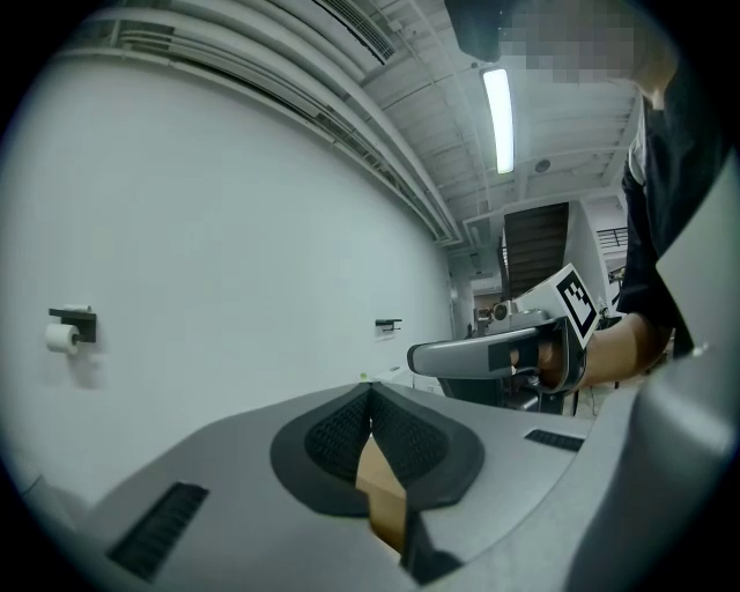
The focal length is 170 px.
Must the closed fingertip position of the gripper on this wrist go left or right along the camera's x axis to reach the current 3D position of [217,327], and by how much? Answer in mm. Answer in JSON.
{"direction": "left", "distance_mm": 594}

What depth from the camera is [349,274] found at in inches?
47.54

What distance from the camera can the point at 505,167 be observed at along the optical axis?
1.247 meters

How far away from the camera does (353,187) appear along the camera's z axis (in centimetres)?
136.9

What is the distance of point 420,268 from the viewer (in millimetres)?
2301

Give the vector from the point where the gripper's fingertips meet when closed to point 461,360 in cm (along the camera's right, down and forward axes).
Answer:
(6.6, -0.4, 1.3)

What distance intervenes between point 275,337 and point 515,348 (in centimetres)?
85.2

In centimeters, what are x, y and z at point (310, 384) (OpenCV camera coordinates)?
(-30.1, 46.4, 85.2)

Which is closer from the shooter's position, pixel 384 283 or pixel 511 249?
pixel 384 283

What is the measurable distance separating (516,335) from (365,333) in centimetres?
117.6

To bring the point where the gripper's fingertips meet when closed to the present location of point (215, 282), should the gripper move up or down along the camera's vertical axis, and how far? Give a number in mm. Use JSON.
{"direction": "up", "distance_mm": 112}

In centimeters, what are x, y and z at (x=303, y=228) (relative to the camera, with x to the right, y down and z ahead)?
(-36.9, -40.0, 94.7)

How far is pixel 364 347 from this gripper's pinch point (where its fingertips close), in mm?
1160

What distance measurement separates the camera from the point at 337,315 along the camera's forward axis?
1071mm

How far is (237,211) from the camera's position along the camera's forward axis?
0.656m

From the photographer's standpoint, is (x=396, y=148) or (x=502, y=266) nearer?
(x=396, y=148)

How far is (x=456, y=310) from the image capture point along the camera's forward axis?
376.5 cm

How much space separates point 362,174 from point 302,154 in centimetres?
70.5

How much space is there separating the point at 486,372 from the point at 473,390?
0.166ft

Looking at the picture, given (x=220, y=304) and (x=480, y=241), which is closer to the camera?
(x=220, y=304)

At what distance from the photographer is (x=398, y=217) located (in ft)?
6.513

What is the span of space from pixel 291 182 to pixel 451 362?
1196 mm

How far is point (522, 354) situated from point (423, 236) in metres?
2.837

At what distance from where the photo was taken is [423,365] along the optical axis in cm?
13.3

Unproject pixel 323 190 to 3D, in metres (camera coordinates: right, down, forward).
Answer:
(-0.307, -0.750, 1.097)

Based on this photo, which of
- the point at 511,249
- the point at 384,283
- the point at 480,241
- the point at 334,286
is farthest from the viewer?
the point at 480,241

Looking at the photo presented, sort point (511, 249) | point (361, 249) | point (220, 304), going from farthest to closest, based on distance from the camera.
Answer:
point (511, 249)
point (361, 249)
point (220, 304)
